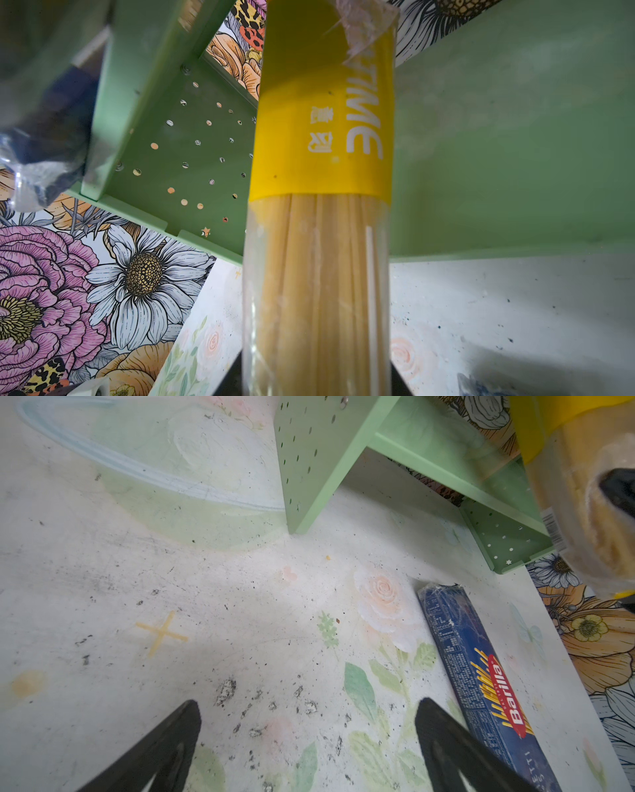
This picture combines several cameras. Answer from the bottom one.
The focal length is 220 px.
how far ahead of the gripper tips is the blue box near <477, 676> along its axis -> 12.1 cm or so.
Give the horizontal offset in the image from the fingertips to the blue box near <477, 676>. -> Something like 19.4 cm to the right.
